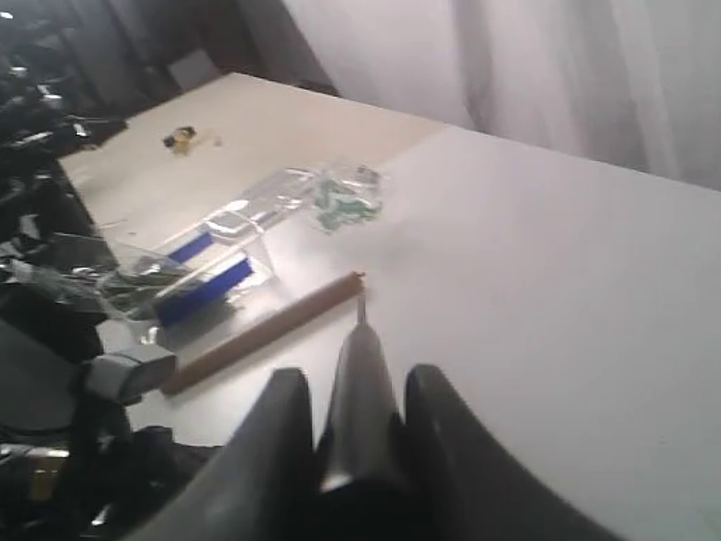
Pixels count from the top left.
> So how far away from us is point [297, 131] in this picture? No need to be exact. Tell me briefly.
Maybe 169 centimetres.
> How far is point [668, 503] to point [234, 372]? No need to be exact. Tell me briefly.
Estimated: 52 centimetres.
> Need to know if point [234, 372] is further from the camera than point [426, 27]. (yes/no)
no
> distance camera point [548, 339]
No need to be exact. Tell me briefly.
About 76 centimetres from the camera.
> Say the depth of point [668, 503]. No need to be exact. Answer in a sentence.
That's 56 centimetres.
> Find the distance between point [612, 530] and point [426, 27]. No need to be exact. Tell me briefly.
About 130 centimetres.
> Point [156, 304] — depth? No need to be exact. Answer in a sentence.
I'd estimate 102 centimetres.
